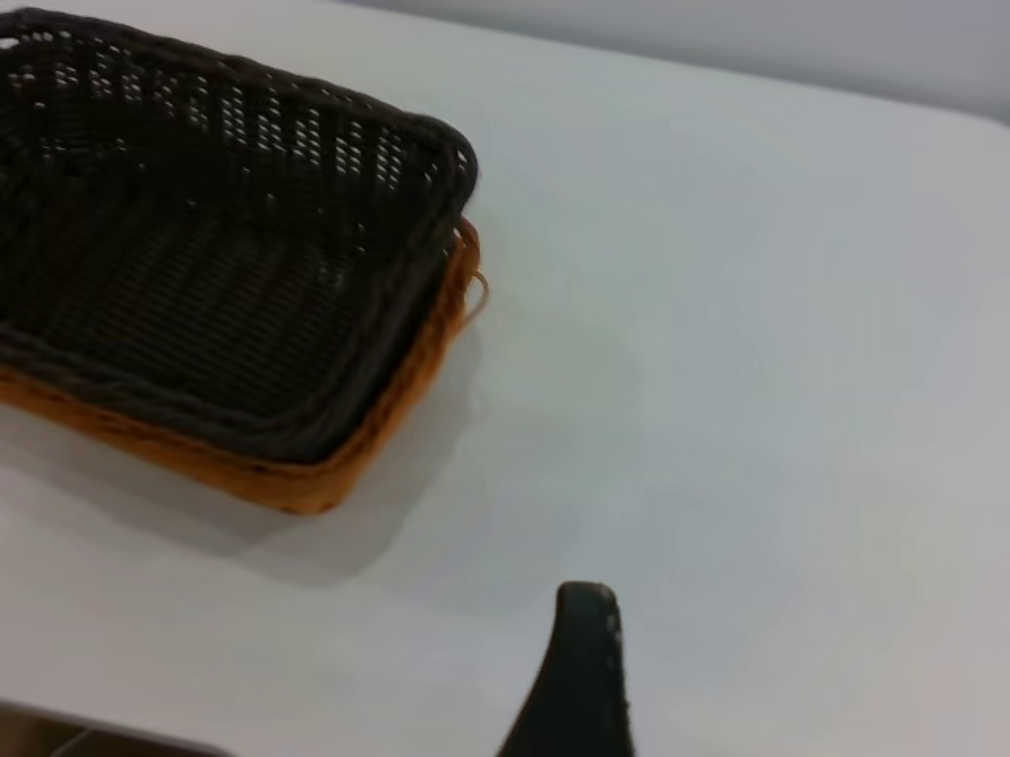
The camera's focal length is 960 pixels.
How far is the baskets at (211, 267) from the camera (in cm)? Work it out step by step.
Physical span ≈ 23.2 cm
Opposite edges: (155, 463), (269, 67)
Span in pixels = √((269 − 155)² + (463 − 67)²) = 412 px
Distance = focal length × physical span ÷ span in pixels = 960 × 23.2 ÷ 412 = 54.1 cm
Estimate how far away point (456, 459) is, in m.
0.545
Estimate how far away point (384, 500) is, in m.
0.528
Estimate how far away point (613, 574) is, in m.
0.514
